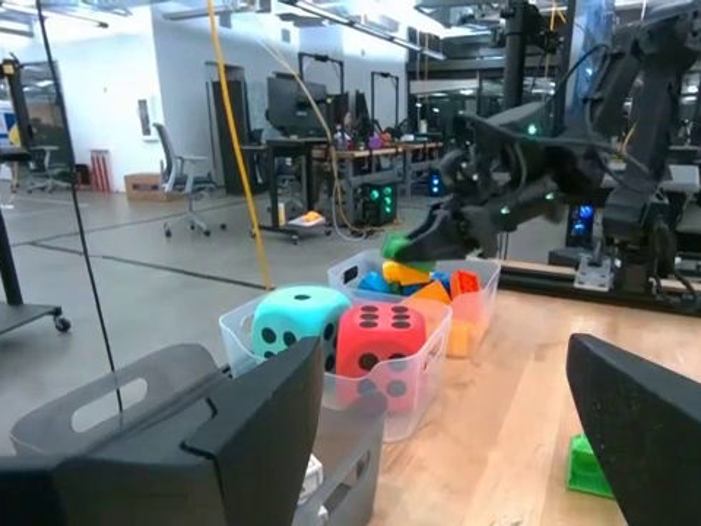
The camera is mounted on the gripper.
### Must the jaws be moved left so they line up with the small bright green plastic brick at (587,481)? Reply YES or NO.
NO

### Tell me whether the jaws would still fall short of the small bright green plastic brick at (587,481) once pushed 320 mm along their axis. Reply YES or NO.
NO

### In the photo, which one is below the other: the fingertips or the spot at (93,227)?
the fingertips

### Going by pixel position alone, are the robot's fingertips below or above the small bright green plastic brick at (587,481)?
above

